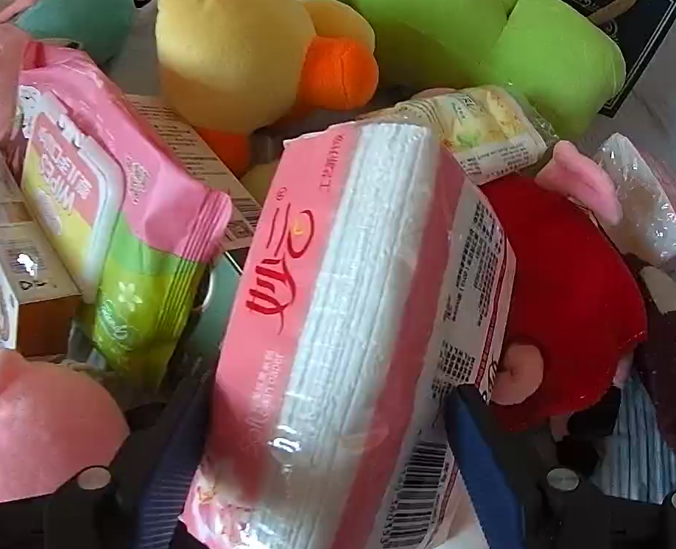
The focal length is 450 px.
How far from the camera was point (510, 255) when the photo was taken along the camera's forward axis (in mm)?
140

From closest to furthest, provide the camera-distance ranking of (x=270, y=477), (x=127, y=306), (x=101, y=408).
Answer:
(x=270, y=477) < (x=101, y=408) < (x=127, y=306)

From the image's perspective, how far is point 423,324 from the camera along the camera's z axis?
10.1 centimetres

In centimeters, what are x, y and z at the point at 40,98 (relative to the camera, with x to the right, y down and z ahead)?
(-13.8, -8.3, 16.6)

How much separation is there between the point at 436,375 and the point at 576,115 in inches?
9.02

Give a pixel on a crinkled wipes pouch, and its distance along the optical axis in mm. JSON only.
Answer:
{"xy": [113, 202], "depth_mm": 145}

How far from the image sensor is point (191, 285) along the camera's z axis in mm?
149

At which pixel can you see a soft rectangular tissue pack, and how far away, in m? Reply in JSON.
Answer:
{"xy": [356, 334], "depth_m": 0.094}

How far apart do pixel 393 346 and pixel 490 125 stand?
0.144 m

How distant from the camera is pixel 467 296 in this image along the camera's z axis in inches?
4.56

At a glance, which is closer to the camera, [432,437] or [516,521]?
[516,521]

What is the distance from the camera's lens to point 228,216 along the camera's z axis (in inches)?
5.23

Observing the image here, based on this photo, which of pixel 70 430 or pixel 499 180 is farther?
pixel 499 180

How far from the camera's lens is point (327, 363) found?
0.311 feet

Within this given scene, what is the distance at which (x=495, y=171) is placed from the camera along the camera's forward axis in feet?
0.638

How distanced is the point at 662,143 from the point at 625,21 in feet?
0.594

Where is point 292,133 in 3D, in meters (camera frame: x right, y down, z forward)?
(-0.022, -0.068, 0.211)

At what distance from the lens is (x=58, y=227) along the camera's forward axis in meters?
0.166

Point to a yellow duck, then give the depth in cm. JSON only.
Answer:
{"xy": [247, 59], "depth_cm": 16.7}

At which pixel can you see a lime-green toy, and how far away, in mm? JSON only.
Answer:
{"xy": [482, 11], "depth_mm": 237}

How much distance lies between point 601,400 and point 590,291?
53 millimetres
